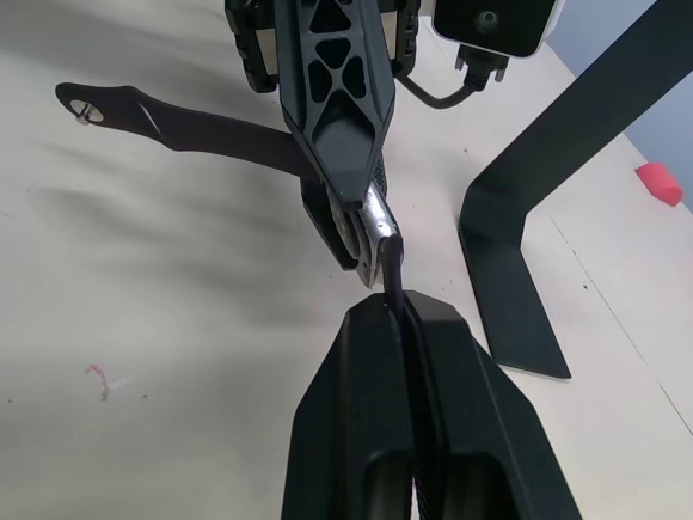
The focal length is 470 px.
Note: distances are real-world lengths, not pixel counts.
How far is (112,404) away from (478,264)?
7.99 inches

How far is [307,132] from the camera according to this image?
105mm

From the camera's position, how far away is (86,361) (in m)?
0.133

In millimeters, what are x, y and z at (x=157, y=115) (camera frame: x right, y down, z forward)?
(-52, -40, 129)

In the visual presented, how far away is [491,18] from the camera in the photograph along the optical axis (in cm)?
16.2

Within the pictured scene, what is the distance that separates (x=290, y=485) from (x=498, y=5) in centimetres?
16.1

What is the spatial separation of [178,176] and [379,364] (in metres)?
0.152

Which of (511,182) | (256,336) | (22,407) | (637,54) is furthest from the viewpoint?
(511,182)

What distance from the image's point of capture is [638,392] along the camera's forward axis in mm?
284

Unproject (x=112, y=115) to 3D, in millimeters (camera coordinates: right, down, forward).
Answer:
(-67, -42, 134)

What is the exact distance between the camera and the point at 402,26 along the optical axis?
5.84 inches

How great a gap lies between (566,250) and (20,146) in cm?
34.1

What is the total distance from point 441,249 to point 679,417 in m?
0.187

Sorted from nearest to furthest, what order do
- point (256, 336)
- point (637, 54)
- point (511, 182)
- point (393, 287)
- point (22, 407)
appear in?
point (393, 287), point (22, 407), point (256, 336), point (637, 54), point (511, 182)

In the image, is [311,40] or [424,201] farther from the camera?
[424,201]

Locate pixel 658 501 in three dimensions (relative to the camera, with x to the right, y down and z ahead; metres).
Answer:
(0.155, 0.119, 0.231)

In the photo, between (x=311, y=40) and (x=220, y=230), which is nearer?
(x=311, y=40)

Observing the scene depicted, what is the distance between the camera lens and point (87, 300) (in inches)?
5.64

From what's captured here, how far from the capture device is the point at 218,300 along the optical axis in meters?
0.167

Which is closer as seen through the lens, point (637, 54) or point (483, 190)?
point (637, 54)

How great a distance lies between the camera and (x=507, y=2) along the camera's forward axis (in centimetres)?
15.6

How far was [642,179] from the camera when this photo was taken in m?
0.597

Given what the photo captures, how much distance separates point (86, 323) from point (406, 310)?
0.104 metres
